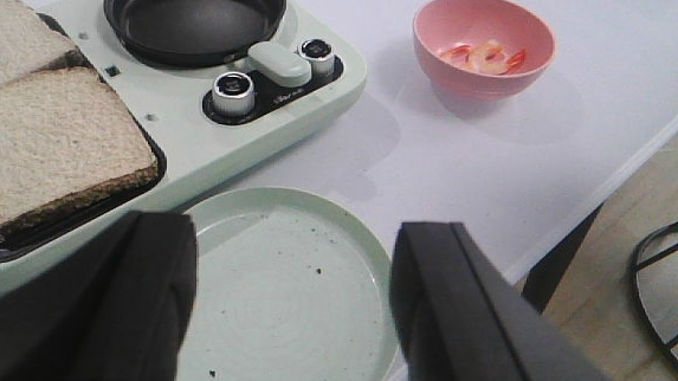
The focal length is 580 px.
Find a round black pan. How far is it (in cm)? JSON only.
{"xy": [195, 7], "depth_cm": 57.3}
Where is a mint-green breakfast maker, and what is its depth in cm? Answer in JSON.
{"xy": [311, 96], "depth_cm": 48.3}
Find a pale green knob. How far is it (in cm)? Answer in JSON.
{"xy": [278, 60], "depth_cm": 45.3}
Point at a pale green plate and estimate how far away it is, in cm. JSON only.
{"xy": [289, 304], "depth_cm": 40.9}
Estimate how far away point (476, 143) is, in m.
0.537
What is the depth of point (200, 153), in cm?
43.3
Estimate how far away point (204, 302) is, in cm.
40.7
